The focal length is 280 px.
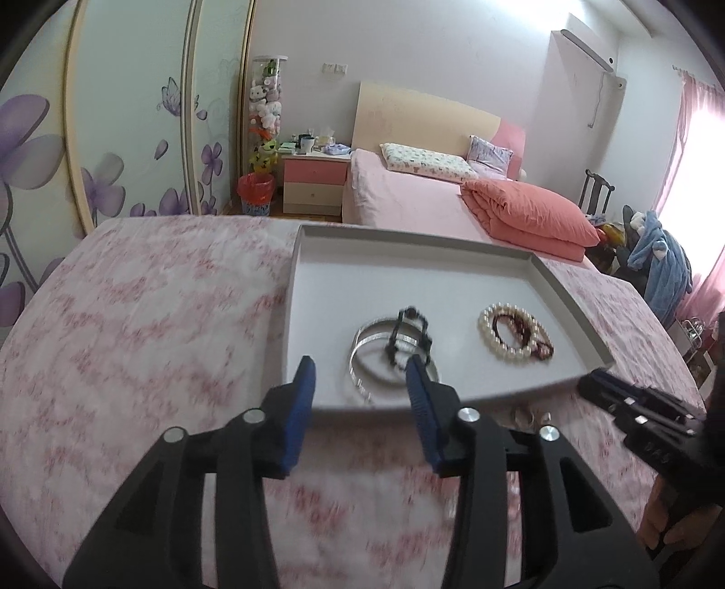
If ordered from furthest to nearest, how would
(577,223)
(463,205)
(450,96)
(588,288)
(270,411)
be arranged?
1. (450,96)
2. (463,205)
3. (577,223)
4. (588,288)
5. (270,411)

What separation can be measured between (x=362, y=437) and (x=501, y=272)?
0.290 metres

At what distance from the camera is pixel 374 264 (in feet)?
1.013

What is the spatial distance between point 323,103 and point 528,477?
2236 mm

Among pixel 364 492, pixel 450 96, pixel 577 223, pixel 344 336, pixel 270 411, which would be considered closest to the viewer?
pixel 270 411

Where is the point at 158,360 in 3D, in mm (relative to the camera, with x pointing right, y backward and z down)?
(-161, -174, 51)

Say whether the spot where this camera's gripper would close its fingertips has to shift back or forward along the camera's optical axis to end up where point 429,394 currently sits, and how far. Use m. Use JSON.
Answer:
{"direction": "back", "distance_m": 0.042}

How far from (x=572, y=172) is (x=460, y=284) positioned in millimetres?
3036

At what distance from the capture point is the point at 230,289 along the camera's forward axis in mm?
247

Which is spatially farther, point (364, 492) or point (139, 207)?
point (139, 207)

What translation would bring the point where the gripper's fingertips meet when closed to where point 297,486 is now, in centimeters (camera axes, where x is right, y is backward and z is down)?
(-3.7, -0.2, 7.8)

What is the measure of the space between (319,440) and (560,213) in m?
1.453

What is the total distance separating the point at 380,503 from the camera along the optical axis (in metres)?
0.132

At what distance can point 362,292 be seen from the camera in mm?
271

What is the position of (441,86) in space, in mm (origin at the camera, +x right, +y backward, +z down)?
(616, -1639, -1617)

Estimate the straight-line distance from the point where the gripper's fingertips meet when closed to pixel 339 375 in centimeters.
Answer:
7.2

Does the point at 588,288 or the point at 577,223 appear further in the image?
the point at 577,223

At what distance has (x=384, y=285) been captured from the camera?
11.20 inches

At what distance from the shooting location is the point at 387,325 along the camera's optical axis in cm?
23.6

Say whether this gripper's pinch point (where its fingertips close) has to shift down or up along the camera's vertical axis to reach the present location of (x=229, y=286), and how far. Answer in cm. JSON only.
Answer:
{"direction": "up", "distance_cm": 4.4}

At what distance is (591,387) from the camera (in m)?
0.142

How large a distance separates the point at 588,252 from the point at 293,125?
8.702 ft

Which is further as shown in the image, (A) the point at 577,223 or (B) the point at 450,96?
(B) the point at 450,96

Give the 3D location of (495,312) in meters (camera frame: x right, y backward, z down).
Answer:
(0.142, -0.271, 0.018)

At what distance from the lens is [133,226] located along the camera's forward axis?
31.1 centimetres

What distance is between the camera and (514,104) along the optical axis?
169.3cm

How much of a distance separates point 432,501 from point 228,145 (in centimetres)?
213.7
